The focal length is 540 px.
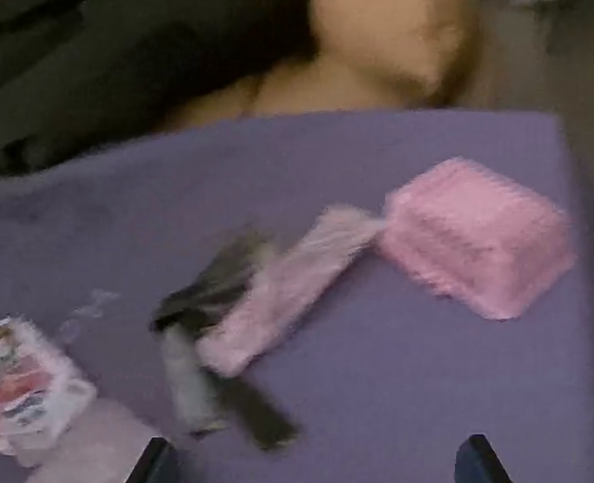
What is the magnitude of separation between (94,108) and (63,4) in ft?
1.03

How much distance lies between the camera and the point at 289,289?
0.25 metres

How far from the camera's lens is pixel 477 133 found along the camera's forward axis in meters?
0.36

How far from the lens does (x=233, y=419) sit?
215mm

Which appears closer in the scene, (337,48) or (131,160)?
(131,160)

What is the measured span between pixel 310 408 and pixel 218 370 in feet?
0.15

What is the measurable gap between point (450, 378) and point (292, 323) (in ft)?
0.26

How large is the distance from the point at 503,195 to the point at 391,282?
0.226 ft

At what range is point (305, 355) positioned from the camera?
0.774 feet

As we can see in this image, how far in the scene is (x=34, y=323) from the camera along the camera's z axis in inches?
12.02

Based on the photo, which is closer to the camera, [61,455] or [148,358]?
[61,455]

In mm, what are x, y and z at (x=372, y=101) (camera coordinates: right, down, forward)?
(71, -135, 499)

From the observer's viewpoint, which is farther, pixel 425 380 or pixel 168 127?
pixel 168 127

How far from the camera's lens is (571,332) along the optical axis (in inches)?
8.21

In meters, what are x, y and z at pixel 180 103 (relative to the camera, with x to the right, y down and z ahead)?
(-0.124, -0.149, 0.555)

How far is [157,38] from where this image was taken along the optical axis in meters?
0.51

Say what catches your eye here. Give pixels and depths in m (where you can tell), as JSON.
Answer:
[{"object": "colourful cartoon wrapper", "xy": [12, 385], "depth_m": 0.252}, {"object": "clear crumpled bag", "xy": [73, 477]}, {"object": "pink basket", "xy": [477, 238], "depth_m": 0.220}]

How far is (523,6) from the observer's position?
2.40m
